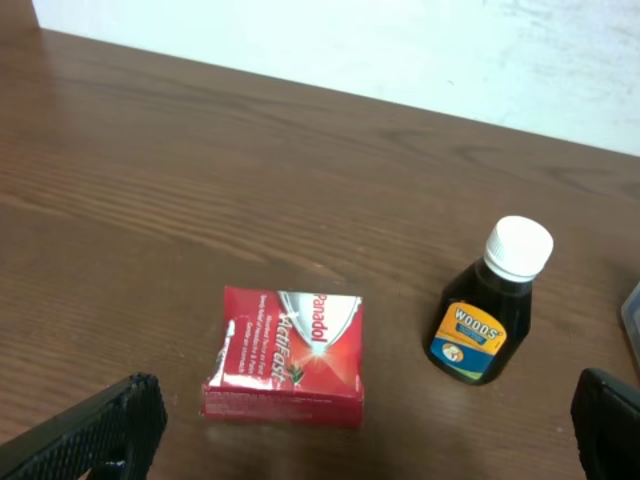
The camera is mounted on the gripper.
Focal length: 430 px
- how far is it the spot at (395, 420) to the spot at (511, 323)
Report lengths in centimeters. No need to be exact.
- 9 centimeters
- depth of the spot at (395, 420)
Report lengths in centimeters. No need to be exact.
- 25 centimeters
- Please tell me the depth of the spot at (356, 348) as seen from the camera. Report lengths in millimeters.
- 248 millimeters
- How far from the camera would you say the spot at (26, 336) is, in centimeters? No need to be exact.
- 27 centimeters
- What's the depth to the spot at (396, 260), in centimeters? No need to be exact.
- 35 centimeters
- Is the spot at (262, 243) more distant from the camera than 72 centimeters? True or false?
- false
